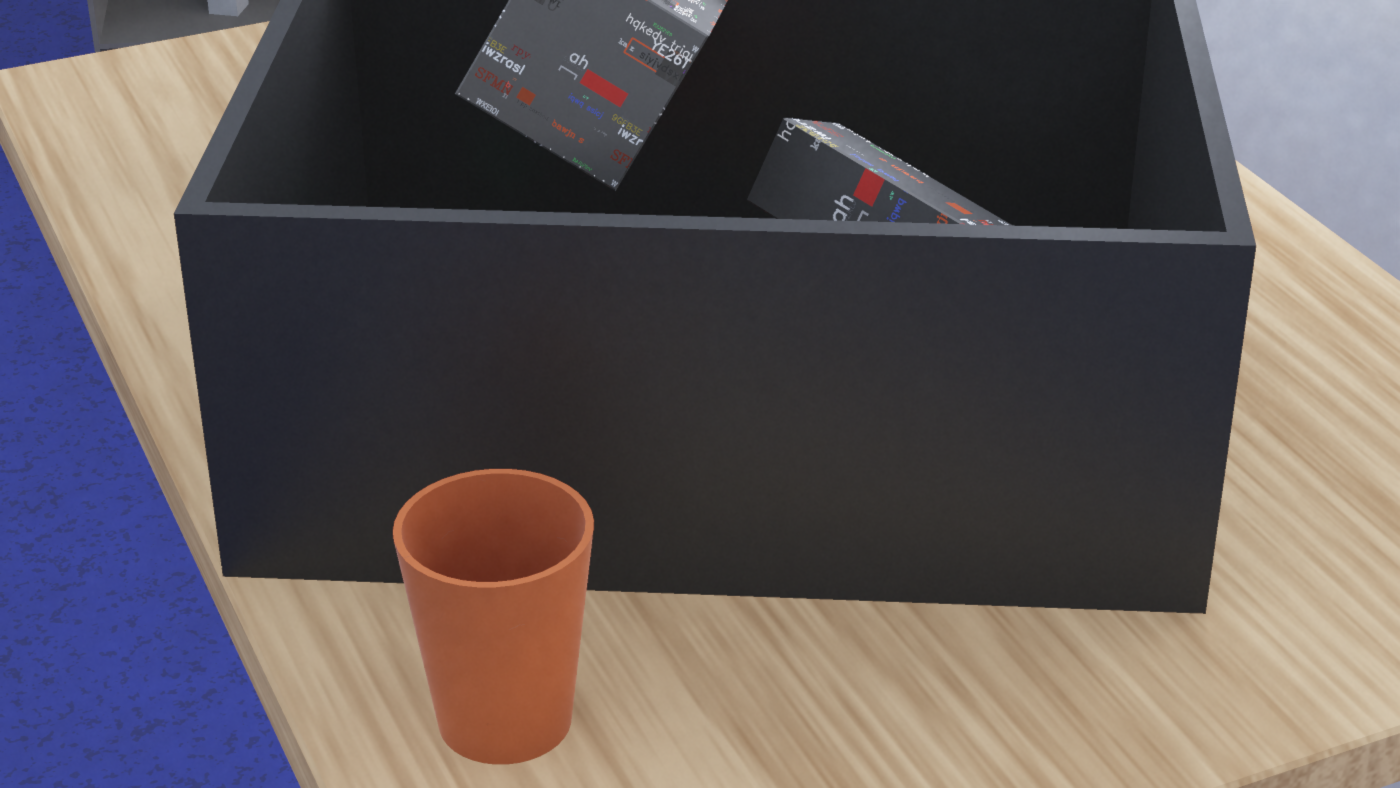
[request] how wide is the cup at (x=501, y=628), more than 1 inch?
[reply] Yes
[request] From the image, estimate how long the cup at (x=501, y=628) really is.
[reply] 4.3 inches
